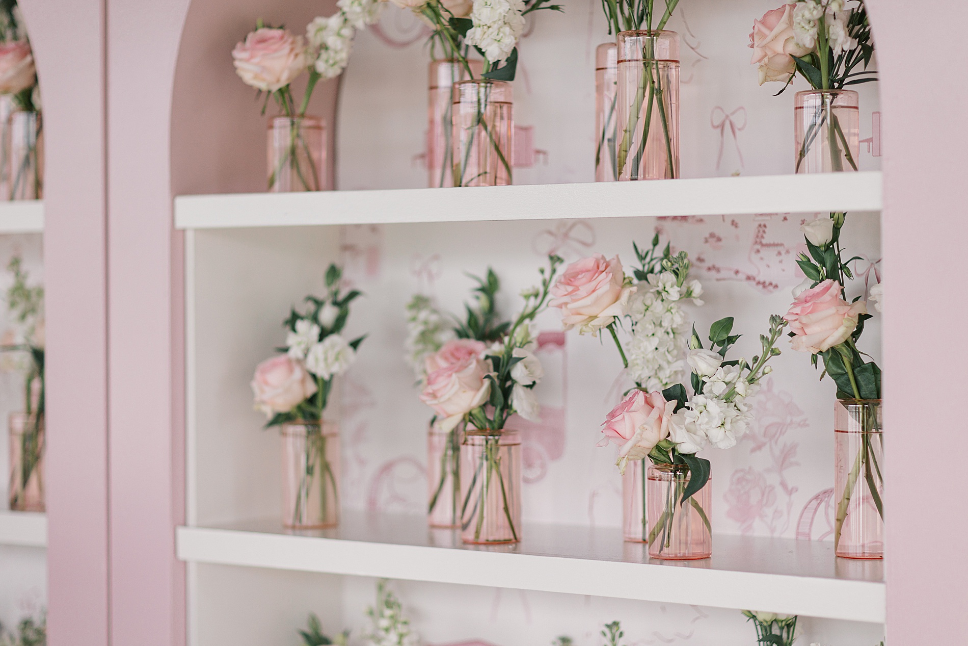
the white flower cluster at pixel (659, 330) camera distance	1.3 m
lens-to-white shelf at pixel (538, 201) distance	1.2 m
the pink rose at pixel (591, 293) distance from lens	1.2 m
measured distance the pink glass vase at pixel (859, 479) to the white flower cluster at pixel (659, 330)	0.2 m
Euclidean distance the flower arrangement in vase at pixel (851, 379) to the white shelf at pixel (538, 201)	0.3 m
